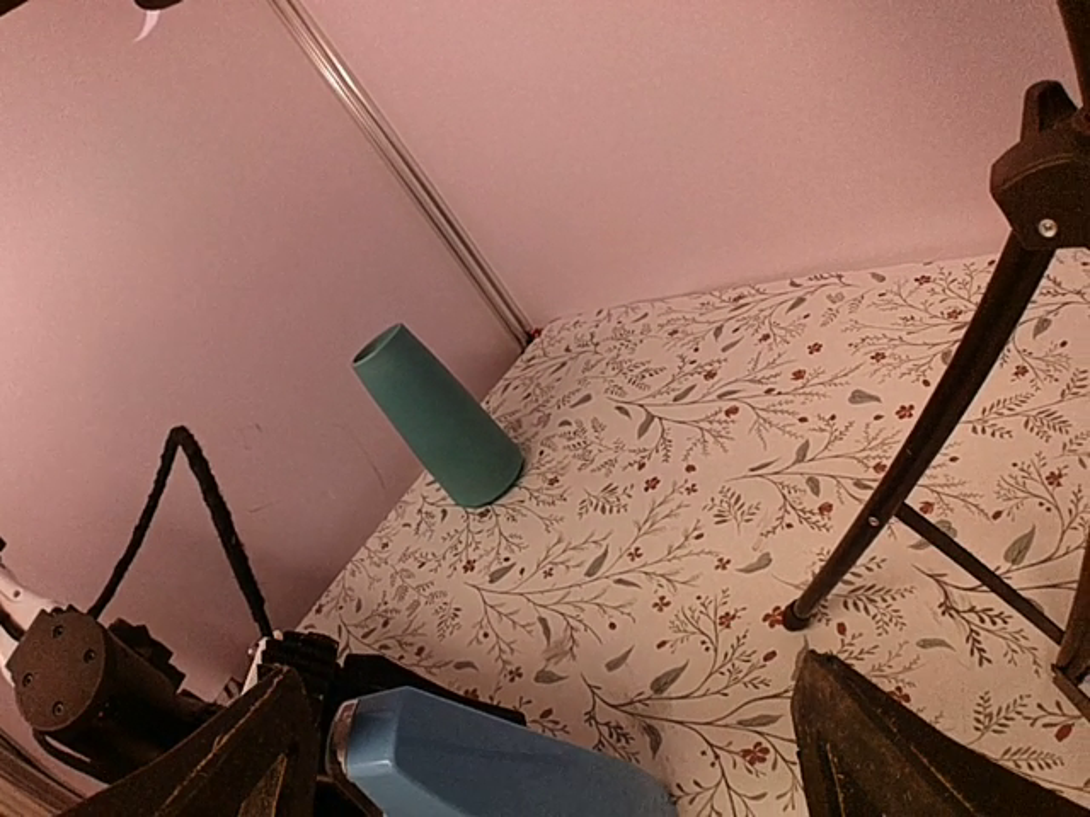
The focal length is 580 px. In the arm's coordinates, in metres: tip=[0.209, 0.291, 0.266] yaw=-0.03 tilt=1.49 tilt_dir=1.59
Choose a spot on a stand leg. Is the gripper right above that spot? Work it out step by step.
Stand leg: at (1019, 271)
Spot straight below the gripper: below the picture
Gap right in the picture ≈ 0.134 m
Gap up in the picture ≈ 0.056 m
Picture right, in the arm's axes = (cos(yaw), sin(yaw)) = (cos(-0.03), sin(-0.03)) = (1.000, -0.030)
Picture up, in the arm's axes = (-sin(yaw), cos(yaw)) = (0.030, 1.000)
Move = gap right × picture right + gap up × picture up = 0.134 × (1.000, -0.030) + 0.056 × (0.030, 1.000) = (0.136, 0.052) m
New position = tip + move = (0.209, 0.291) + (0.136, 0.052) = (0.345, 0.343) m
Length of the move = √(0.136² + 0.052²) = 0.146 m
Lined up (within 0.02 m)? 0.146 ≥ 0.02, so no
